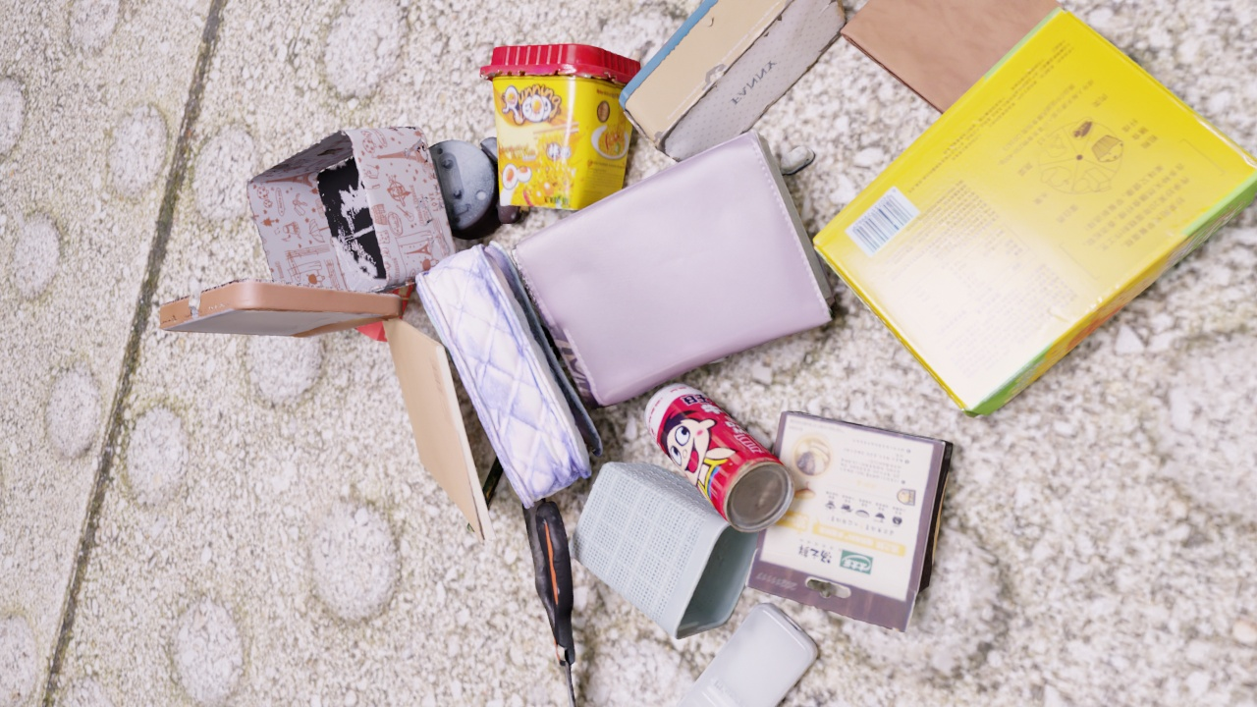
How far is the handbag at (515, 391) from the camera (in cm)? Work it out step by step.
Edges: (451, 255), (568, 487)
True span ≈ 19.7 cm
Span in the image = √((568 - 451)² + (487 - 255)²) = 260 px
Focal length ≈ 900 px
Distance = focal length × true span / span in the image = 900 × 19.7 / 260 = 68.2 cm
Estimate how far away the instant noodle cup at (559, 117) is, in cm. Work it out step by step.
Edges: (559, 43), (559, 209)
True span ≈ 13.5 cm
Span in the image = 209 - 43 = 166 px
Distance = focal length × true span / span in the image = 900 × 13.5 / 166 = 73.2 cm
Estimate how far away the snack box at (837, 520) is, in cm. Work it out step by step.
Edges: (872, 426), (836, 614)
True span ≈ 13.1 cm
Span in the image = √((872 - 836)² + (614 - 426)²) = 191 px
Distance = focal length × true span / span in the image = 900 × 13.1 / 191 = 61.7 cm
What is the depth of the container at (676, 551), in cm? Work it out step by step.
Edges: (591, 488), (737, 602)
True span ≈ 13.7 cm
Span in the image = √((737 - 591)² + (602 - 488)²) = 185 px
Distance = focal length × true span / span in the image = 900 × 13.7 / 185 = 66.6 cm
